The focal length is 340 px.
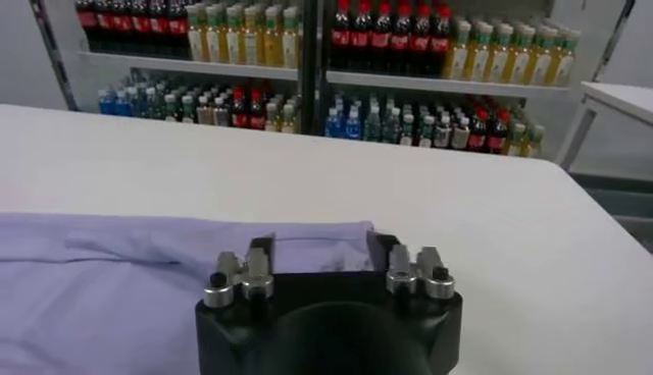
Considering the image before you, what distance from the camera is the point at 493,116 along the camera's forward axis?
1333 mm

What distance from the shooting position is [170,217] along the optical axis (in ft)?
1.18

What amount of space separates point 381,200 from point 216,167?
226 mm

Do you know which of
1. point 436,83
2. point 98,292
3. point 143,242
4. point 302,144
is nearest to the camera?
point 98,292

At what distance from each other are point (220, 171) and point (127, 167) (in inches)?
4.93

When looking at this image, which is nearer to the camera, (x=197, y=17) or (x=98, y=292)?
(x=98, y=292)

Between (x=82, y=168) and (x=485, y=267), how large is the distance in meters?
0.50

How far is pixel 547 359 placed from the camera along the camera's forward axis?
24.8 centimetres

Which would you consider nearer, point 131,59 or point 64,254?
point 64,254

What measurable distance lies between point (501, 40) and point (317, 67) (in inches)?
25.73

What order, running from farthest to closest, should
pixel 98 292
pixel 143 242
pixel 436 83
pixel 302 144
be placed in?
1. pixel 436 83
2. pixel 302 144
3. pixel 143 242
4. pixel 98 292

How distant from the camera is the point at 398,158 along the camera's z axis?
50.8cm

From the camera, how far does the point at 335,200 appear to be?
0.41m

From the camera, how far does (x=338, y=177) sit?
0.45 m

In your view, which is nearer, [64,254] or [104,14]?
[64,254]

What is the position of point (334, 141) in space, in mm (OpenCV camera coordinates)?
(6, -81, 546)

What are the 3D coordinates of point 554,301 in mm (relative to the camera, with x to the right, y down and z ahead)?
(197, 96, 294)

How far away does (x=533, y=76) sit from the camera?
1227 mm

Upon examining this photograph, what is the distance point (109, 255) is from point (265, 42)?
115.0 centimetres

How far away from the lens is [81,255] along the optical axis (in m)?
0.31

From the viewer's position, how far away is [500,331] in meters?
0.27

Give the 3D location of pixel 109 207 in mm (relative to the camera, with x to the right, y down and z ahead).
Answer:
(-246, 18, 374)

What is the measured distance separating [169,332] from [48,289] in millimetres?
119
